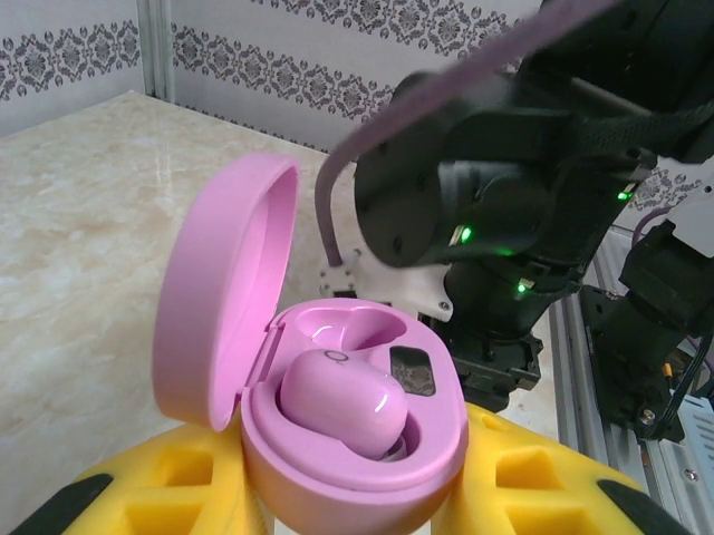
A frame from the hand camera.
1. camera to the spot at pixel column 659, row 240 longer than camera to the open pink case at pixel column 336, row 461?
Yes
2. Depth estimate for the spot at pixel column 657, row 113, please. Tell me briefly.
15.3 cm from the camera.
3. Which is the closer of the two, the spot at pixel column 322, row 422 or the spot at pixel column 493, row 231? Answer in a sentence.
The spot at pixel column 322, row 422 is closer to the camera.
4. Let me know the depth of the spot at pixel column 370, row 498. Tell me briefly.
About 6.1 cm.
